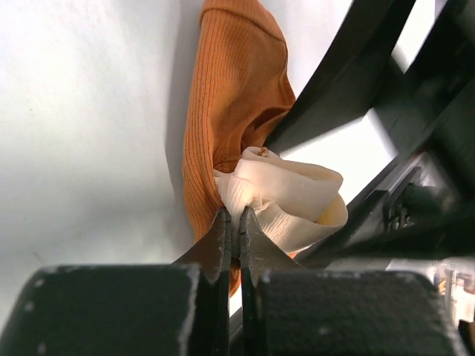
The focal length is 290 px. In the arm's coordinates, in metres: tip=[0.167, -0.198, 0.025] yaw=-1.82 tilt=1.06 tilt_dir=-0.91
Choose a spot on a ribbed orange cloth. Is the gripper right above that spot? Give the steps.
Ribbed orange cloth: pixel (241, 96)
Where the gripper would land: (207, 207)
Error right in the picture ≈ 0.021 m
Error up in the picture ≈ 0.062 m
Picture right, in the arm's axes = (cos(yaw), sin(yaw)) = (cos(-1.82), sin(-1.82)) = (-0.247, -0.969)
Picture up, in the arm's axes = (-sin(yaw), cos(yaw)) = (0.969, -0.247)
Move = error right × picture right + error up × picture up = 0.021 × (-0.247, -0.969) + 0.062 × (0.969, -0.247) = (0.055, -0.036) m
Target = tip + move = (0.167, -0.198) + (0.055, -0.036) = (0.222, -0.234) m
Length of the move = √(0.055² + (-0.036)²) = 0.066 m
Lined up (within 0.02 m)? 0.066 ≥ 0.02, so no
